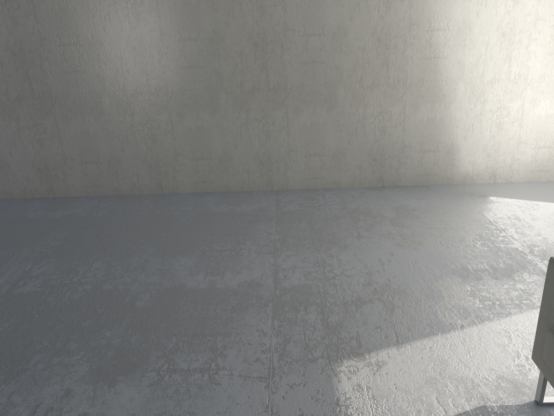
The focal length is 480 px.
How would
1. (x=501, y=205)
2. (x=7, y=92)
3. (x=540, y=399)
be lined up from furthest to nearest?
(x=7, y=92) → (x=501, y=205) → (x=540, y=399)

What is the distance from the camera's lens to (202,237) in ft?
11.2

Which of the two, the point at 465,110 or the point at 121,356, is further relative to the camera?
the point at 465,110

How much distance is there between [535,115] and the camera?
4091mm

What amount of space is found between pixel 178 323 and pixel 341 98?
2.46m

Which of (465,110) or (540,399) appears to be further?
(465,110)

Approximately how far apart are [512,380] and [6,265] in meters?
2.98

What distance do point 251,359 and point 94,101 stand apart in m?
2.90

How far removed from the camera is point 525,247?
3.07m

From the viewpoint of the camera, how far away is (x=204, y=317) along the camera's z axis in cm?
247

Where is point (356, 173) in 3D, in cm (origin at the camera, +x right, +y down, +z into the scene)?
(71, -31, 429)

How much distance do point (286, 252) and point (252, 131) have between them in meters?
1.42

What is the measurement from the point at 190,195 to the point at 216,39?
135cm

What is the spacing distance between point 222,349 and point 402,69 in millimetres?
2825

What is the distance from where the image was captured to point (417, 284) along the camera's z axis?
2.70 metres

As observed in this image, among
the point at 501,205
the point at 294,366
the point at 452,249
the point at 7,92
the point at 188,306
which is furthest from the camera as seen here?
the point at 7,92

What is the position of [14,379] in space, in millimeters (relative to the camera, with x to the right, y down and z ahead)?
(-1133, 742, 2074)

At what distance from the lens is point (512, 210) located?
368 centimetres

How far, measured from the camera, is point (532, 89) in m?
4.02

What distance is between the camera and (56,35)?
3.91m

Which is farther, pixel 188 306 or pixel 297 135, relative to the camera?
pixel 297 135

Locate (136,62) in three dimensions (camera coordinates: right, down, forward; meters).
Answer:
(-1.16, -1.21, 3.97)

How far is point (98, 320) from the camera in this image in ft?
8.12
